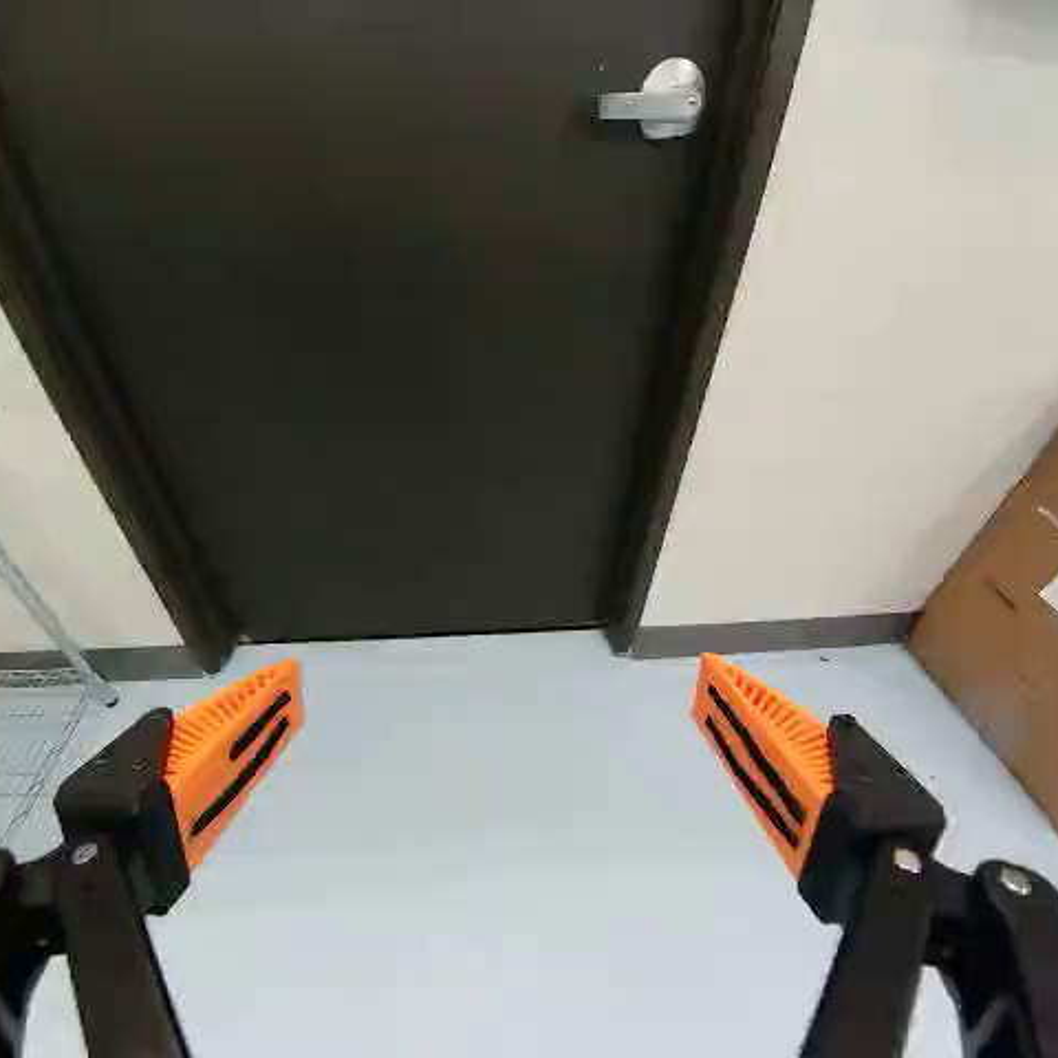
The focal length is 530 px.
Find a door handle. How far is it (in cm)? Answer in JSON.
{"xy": [657, 100], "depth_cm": 64.7}
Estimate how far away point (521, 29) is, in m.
0.620
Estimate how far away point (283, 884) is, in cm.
88.2
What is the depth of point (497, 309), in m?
0.839
